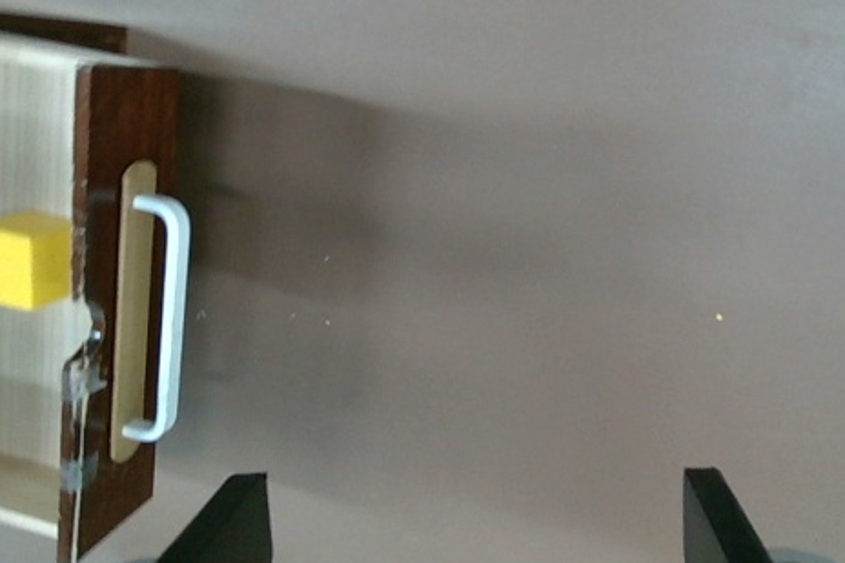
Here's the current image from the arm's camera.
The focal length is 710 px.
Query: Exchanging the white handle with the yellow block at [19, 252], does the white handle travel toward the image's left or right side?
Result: Left
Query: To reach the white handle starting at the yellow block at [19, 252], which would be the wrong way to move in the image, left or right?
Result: Left
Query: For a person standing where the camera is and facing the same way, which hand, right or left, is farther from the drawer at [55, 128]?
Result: Right
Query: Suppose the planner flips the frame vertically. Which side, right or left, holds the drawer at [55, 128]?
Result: Left
